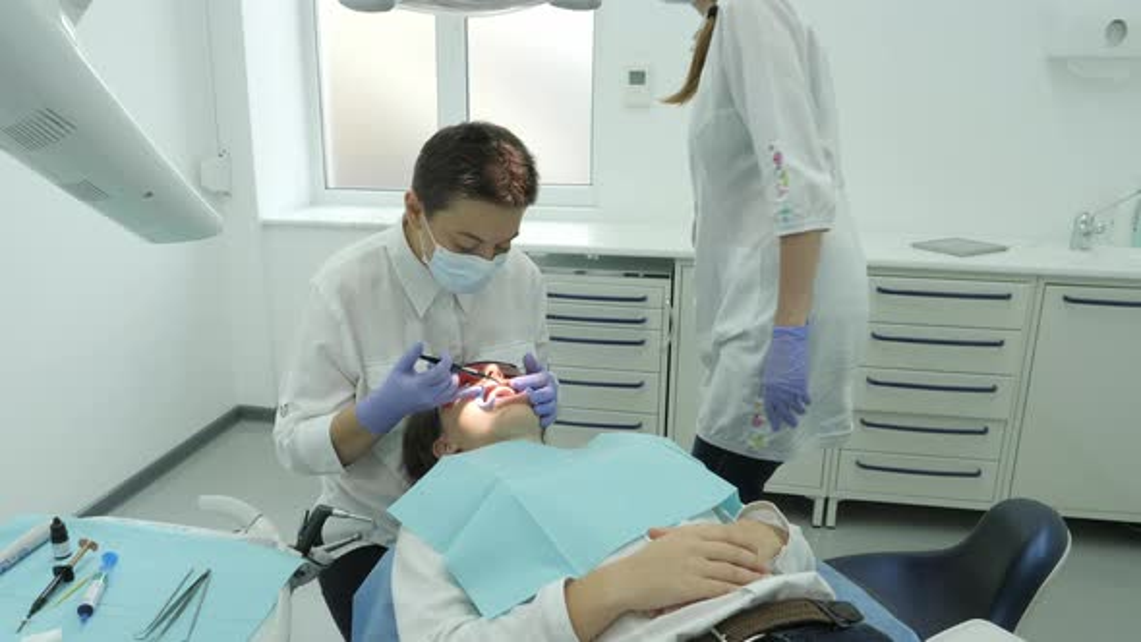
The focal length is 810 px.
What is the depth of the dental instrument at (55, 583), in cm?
93.9
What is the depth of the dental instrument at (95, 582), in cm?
93.2
